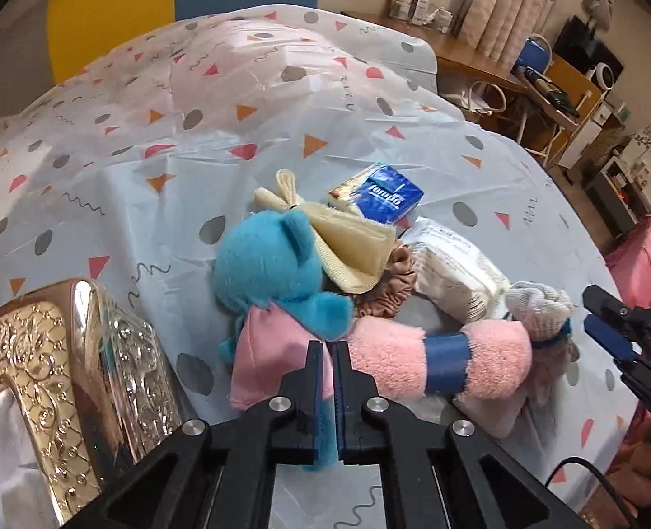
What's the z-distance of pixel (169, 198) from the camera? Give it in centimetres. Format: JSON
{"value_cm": 21.8}
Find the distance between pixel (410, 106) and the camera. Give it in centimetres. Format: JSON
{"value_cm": 36.3}
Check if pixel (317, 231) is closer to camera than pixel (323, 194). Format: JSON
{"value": true}
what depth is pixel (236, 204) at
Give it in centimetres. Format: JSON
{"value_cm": 22.1}
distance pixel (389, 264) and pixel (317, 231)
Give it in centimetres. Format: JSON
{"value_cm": 5.3}
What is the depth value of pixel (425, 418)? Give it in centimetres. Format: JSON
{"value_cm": 16.5}
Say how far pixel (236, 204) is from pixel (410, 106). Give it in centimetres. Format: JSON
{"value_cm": 31.5}
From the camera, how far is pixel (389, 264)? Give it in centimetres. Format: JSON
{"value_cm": 18.4}
